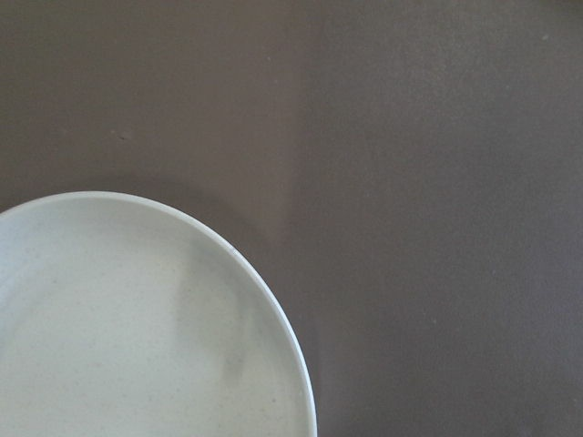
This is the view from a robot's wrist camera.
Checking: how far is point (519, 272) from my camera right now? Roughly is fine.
174 mm
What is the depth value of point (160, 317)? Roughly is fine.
182 mm
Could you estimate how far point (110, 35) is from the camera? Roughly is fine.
207 mm
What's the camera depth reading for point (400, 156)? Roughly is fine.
185 mm
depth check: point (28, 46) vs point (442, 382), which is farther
point (28, 46)
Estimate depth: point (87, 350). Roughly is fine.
188 mm
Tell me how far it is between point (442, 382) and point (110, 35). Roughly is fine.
221 mm
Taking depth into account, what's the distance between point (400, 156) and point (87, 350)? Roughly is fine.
163 mm
